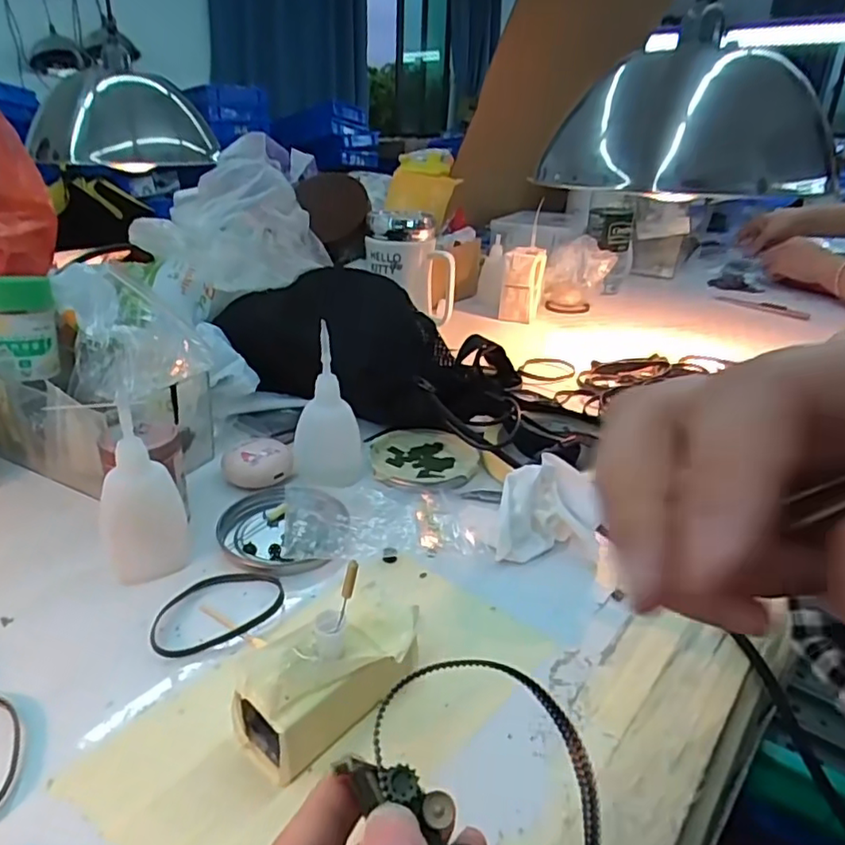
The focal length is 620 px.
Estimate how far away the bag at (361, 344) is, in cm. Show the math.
Opposite edges: (213, 321), (475, 400)
Physical span: about 23.6 cm
Span in the image = sqrt((475 - 213)^2 + (400 - 321)^2) = 274 px
Distance from the camera = focal length * physical span / span in the image = 620 * 23.6 / 274 = 53.4 cm
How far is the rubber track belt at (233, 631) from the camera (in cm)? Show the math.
Opposite edges: (149, 639), (280, 582)
Physical span: about 7.5 cm
Span in the image = sqrt((280 - 149)^2 + (639 - 582)^2) = 143 px
Distance from the camera = focal length * physical span / span in the image = 620 * 7.5 / 143 = 32.5 cm
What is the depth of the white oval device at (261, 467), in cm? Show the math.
Opposite edges: (221, 463), (293, 463)
Physical span: about 5.0 cm
Span in the image = 293 - 221 = 72 px
Distance from the camera = focal length * physical span / span in the image = 620 * 5.0 / 72 = 43.1 cm
